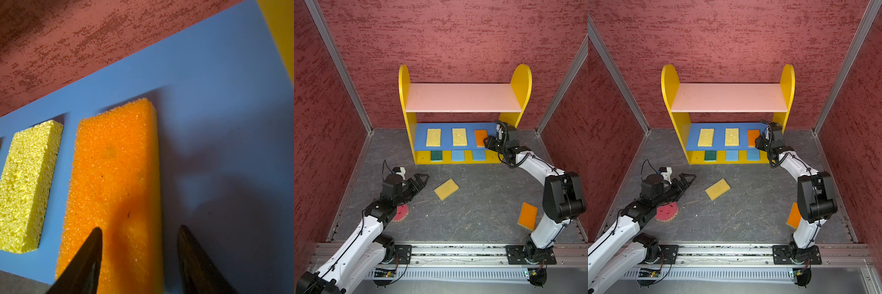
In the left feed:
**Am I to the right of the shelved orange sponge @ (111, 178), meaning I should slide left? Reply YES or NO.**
YES

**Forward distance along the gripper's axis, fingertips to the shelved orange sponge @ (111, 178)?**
The shelved orange sponge @ (111, 178) is 0.030m ahead.

